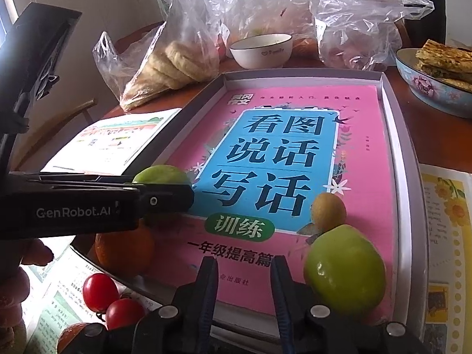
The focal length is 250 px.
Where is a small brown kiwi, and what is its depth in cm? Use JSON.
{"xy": [327, 208], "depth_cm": 15.2}
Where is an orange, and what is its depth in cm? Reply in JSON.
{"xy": [124, 255], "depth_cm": 14.1}
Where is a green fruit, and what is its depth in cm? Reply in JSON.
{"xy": [343, 267], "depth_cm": 10.0}
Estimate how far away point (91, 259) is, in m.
0.14
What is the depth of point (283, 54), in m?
0.37
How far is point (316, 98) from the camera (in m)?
0.29
